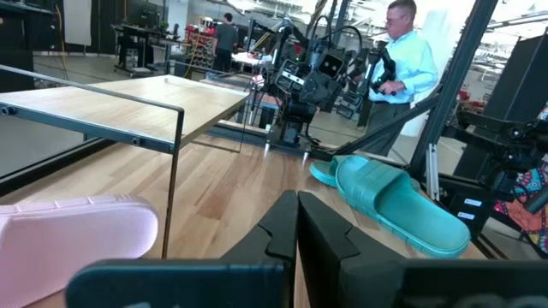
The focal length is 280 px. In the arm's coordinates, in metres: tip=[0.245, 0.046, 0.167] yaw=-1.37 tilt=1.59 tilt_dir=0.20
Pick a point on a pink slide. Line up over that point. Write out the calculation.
Pink slide: pixel (62, 234)
Where the gripper would land: below the image
Gap right in the image ≈ -0.163 m
Gap up in the image ≈ 0.091 m
Image right, in the arm's axes = (cos(yaw), sin(yaw)) = (cos(-1.37), sin(-1.37)) = (0.199, -0.980)
Image up, in the arm's axes = (-sin(yaw), cos(yaw)) = (0.980, 0.199)
Move = gap right × image right + gap up × image up = -0.163 × (0.199, -0.980) + 0.091 × (0.980, 0.199) = (0.057, 0.178) m
Goal = tip + move = (0.245, 0.046) + (0.057, 0.178) = (0.302, 0.224) m
Distance to move = √(0.057² + 0.178²) = 0.187 m
Already lined up (within 0.02 m)? 0.187 ≥ 0.02, so no
